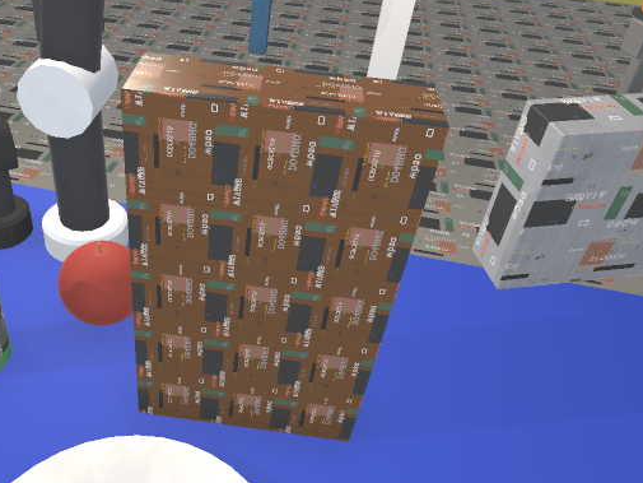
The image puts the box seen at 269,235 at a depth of 38.1 cm.
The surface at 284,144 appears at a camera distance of 34.2 cm.
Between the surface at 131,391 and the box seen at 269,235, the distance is 23.2 cm.
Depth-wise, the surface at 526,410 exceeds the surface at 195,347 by 13.0 cm.
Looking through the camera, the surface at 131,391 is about 51.3 cm away.
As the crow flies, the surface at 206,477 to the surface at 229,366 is 8.5 cm.
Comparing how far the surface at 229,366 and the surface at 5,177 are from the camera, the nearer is the surface at 229,366.
